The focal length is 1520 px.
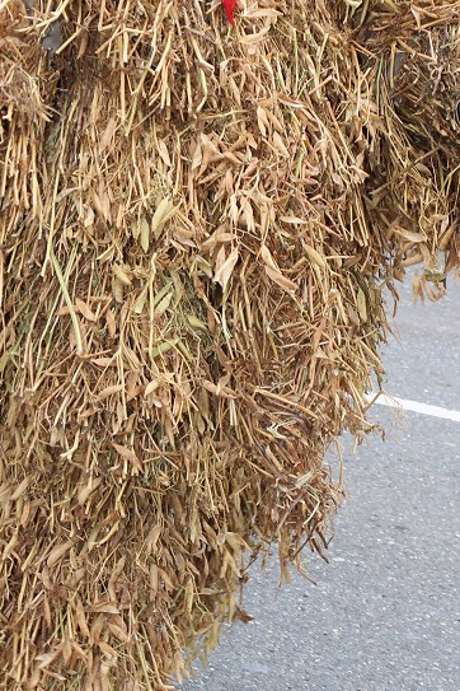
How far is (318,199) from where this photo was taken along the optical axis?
2.57 m

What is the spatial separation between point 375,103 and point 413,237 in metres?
0.25

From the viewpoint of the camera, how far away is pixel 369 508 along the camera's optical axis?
4379 millimetres

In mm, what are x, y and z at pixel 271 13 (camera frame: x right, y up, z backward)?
(68, 547, -2492)

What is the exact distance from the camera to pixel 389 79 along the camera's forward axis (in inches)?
107

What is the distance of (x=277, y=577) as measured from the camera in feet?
12.9

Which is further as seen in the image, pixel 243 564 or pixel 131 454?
pixel 243 564

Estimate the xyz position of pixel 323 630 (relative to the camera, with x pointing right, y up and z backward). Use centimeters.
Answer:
(22, -67, -364)

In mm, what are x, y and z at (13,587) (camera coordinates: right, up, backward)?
(-369, -410, -2613)

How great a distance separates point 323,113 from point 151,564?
0.82 m

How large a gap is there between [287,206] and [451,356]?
3.44m

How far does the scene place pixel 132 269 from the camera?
243 centimetres

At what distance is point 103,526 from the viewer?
8.29 feet

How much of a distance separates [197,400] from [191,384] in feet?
0.12

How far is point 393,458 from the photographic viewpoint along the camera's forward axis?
4.78 m

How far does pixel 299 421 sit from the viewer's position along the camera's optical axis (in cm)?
255

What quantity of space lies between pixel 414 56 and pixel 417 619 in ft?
5.26

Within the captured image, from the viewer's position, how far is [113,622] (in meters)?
2.56

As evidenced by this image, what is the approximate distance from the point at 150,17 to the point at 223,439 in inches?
27.6
